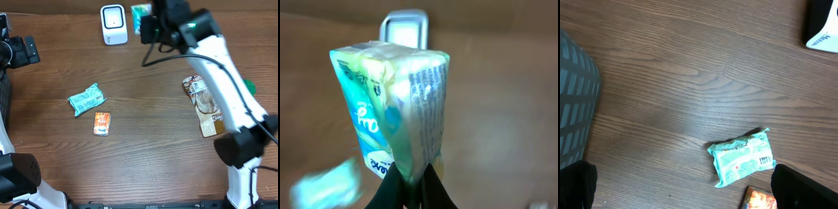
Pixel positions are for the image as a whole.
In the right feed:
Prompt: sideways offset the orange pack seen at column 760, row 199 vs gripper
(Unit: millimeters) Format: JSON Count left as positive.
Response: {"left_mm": -140}

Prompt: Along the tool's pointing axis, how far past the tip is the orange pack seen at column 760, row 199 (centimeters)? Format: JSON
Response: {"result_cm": 15.6}

